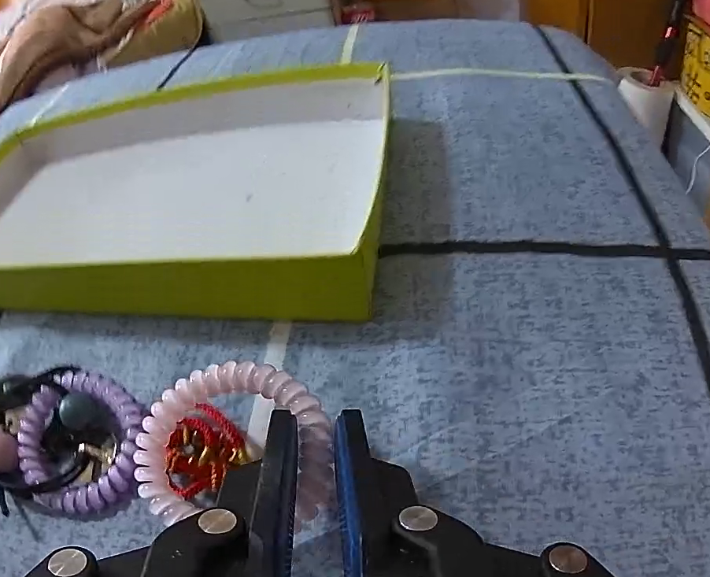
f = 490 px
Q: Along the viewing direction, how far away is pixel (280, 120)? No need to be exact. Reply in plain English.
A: From the lens, pixel (280, 120) is about 10 inches away.
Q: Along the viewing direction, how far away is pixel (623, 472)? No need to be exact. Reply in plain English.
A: From the lens, pixel (623, 472) is about 5 inches away.
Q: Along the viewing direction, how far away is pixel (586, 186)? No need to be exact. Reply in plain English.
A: From the lens, pixel (586, 186) is about 8 inches away.
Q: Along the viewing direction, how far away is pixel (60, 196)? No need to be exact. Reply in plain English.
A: From the lens, pixel (60, 196) is about 10 inches away.
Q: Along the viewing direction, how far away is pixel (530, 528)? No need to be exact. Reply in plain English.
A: From the lens, pixel (530, 528) is about 4 inches away.
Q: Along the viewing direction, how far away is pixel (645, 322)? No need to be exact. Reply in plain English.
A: From the lens, pixel (645, 322) is about 6 inches away.
